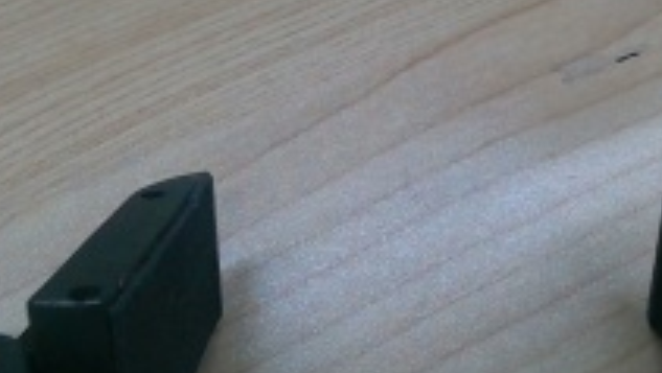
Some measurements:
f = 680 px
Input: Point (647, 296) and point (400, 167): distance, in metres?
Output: 0.045 m
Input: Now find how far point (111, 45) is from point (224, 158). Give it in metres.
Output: 0.036 m
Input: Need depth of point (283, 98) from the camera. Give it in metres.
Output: 0.127 m
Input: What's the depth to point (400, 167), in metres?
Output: 0.119 m
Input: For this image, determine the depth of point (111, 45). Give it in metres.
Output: 0.135 m
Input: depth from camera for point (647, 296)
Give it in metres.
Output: 0.105 m
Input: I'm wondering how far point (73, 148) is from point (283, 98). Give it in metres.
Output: 0.038 m
